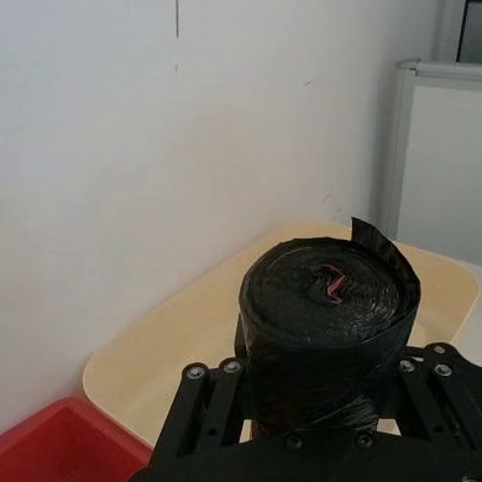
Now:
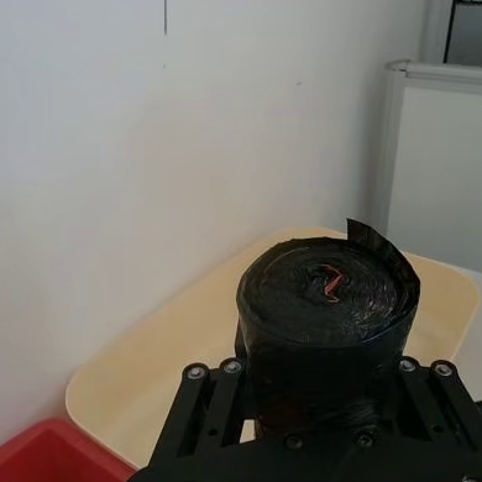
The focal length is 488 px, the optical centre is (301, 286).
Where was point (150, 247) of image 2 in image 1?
[162, 239]
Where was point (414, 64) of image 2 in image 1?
[425, 63]
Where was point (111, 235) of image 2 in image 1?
[126, 227]
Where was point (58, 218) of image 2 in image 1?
[77, 210]
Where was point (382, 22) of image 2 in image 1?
[392, 22]
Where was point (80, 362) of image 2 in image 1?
[97, 346]
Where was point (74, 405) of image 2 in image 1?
[91, 386]
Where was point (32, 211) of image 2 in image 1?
[53, 204]
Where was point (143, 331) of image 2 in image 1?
[156, 319]
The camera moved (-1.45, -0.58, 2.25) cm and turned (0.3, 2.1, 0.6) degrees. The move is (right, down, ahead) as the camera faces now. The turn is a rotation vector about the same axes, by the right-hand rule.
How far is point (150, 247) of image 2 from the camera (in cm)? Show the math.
In image 1: (162, 239)
Lens distortion: small
Without the rotation = (162, 239) rotated by (-0.3, -2.1, -0.6) degrees = (142, 243)
Disparity in x = 142 - 150 = -8 px, too small to triangulate
Depth by eye: about 43.5 cm
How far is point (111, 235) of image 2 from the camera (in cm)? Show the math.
In image 1: (126, 227)
Lens distortion: small
Without the rotation = (126, 227) rotated by (-0.3, -2.1, -0.6) degrees = (105, 231)
Disparity in x = 105 - 111 = -6 px, too small to triangulate
Depth by eye: about 38.8 cm
